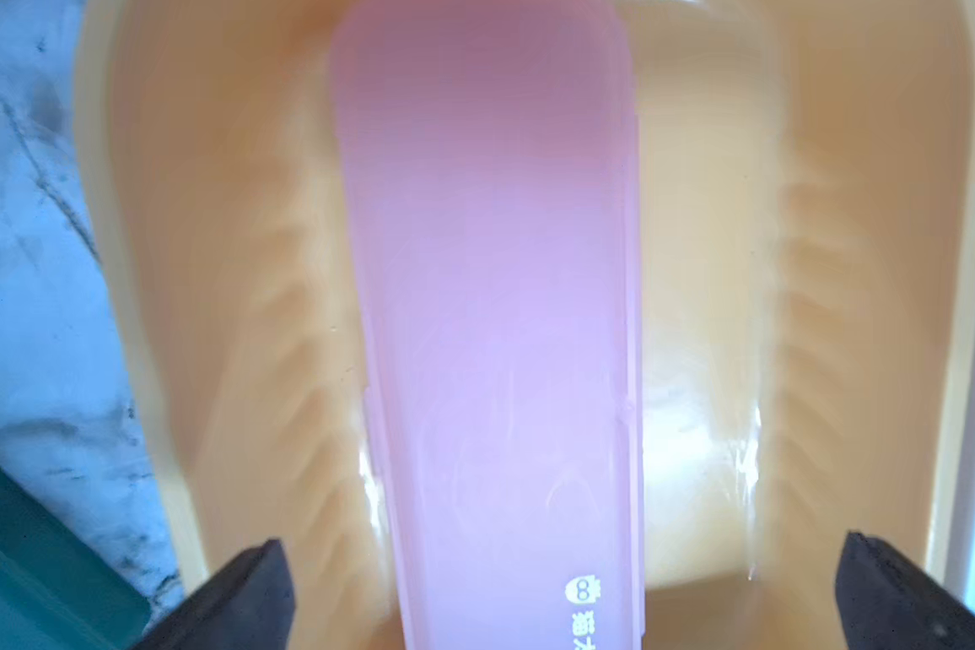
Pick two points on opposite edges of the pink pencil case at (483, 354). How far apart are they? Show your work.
True size: about 7.3 cm
Edges: (366, 367), (639, 339)
Size in pixels = sqrt((639 - 366)^2 + (367 - 339)^2) = 274 px
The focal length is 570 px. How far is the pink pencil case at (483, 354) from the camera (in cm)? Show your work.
Distance from the camera = focal length * true size / size in pixels = 570 * 7.3 / 274 = 15.2 cm
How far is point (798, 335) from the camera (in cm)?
17.1
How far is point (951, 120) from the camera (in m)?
0.110
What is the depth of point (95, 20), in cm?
9.0
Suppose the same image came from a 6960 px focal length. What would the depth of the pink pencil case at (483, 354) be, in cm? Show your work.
Distance from the camera = focal length * true size / size in pixels = 6960 * 7.3 / 274 = 185.4 cm
